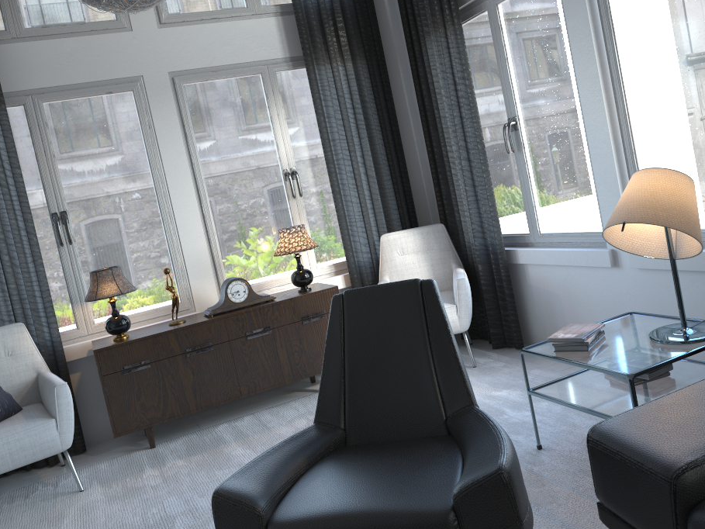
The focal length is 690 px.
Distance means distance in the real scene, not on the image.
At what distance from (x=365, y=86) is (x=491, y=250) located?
1.38 m

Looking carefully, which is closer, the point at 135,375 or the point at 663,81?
the point at 663,81

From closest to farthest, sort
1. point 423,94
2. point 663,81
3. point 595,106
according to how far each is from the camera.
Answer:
point 663,81 < point 595,106 < point 423,94

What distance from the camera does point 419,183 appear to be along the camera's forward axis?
4853 mm

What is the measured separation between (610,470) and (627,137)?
75.5 inches

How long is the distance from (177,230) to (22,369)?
1159 millimetres

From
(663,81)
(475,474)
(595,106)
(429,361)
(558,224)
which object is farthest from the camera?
(558,224)

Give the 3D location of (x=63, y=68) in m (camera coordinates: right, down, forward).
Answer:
(-1.68, -1.14, 3.97)

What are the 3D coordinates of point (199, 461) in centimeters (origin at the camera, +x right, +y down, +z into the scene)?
(-75, 97, 343)

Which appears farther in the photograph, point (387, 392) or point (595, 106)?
point (595, 106)

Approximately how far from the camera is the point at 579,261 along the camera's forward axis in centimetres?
358

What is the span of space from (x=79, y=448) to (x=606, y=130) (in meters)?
3.29

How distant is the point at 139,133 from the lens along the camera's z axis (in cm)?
416

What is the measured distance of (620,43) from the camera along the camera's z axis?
3.09 metres

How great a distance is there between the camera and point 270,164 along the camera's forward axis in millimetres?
4468

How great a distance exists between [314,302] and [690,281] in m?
2.01

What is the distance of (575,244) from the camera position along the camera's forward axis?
3.69 meters

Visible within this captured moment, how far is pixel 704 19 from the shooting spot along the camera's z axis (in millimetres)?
2681

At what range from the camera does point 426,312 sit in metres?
2.29

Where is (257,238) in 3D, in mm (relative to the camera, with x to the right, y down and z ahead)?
(-613, -169, 4451)

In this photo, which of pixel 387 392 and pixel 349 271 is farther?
pixel 349 271

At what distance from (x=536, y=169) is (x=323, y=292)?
1418 mm

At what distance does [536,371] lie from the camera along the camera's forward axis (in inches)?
146
